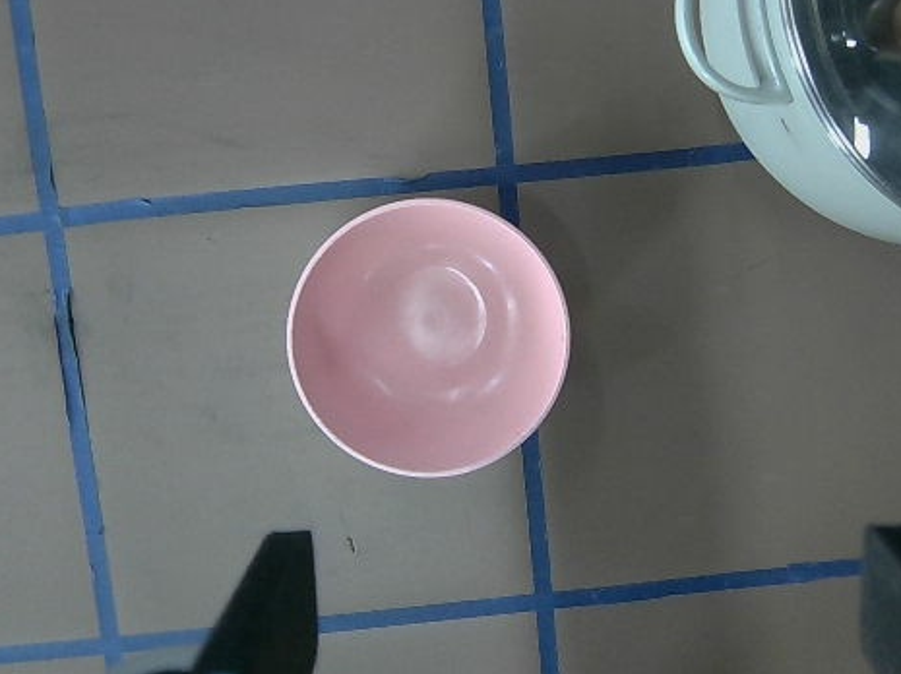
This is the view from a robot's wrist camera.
(1) Is the pink bowl seen at (x=429, y=336) to the gripper's left or to its right?
Solution: left
(2) Tool tip moves 14 centimeters along its heading. Still short of the pink bowl seen at (x=429, y=336) afterwards? Yes or no?
Solution: yes
